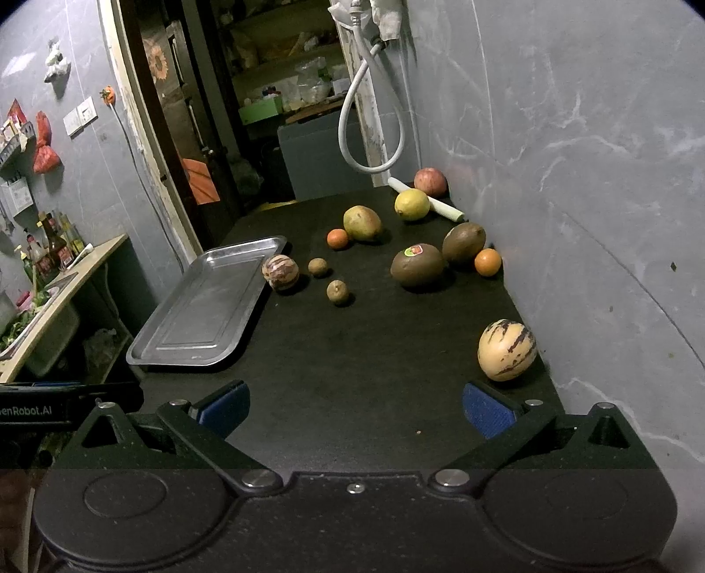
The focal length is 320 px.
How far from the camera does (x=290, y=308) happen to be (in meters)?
0.430

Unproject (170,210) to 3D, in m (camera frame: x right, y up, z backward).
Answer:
(-0.667, 0.332, -1.005)

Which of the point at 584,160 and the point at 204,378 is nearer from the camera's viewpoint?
the point at 584,160

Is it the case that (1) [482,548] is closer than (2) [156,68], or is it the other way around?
(1) [482,548]

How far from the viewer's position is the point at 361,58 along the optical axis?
740 millimetres

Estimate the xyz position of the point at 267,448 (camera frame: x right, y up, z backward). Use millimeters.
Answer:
(-82, -131, -271)

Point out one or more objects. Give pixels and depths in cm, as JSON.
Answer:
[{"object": "pale striped melon", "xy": [506, 350], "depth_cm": 25.1}, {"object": "mango", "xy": [361, 223], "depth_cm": 49.5}, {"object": "lemon", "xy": [412, 204], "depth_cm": 52.1}, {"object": "apple", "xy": [431, 180], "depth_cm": 59.4}, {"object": "black table", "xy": [352, 352], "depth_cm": 34.6}]

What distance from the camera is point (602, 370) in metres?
0.184

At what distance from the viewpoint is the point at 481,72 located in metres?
0.280

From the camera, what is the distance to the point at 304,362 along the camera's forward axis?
349mm

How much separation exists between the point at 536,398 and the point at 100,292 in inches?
56.13

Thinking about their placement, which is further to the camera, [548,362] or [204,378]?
[204,378]

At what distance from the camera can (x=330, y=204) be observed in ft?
2.269

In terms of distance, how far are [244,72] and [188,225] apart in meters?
1.398

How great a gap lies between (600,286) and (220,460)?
0.231 meters

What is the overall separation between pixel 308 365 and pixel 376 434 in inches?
4.51

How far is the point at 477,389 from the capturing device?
11.7 centimetres

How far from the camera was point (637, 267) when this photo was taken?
0.444 ft
